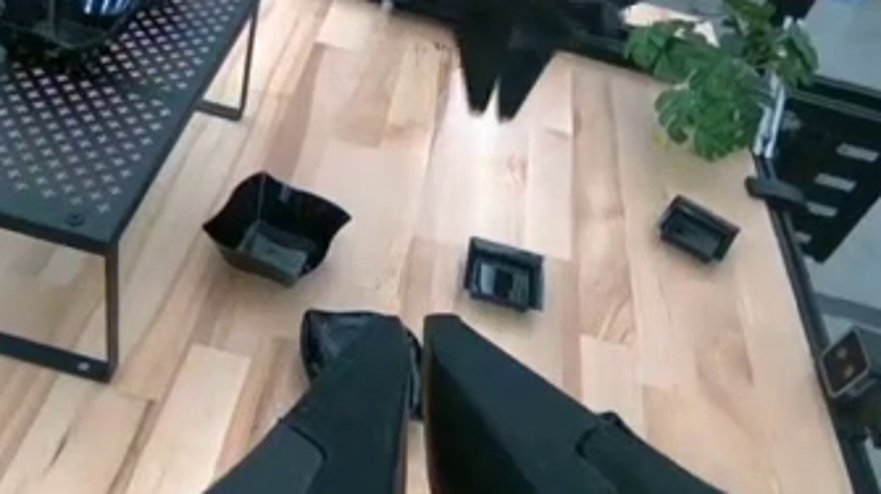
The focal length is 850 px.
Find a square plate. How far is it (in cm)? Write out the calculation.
Position in the image: (506, 279)
Endpoints: (465, 266), (542, 285)
Span in pixels = √((542 − 465)² + (285 − 266)²) = 79 px
Actual span ≈ 6.1 cm
Depth = focal length × actual span / span in pixels = 850 × 6.1 / 79 = 65.6 cm
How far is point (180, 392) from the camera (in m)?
0.541
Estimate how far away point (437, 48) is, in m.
0.915
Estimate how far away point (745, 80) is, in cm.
81.5
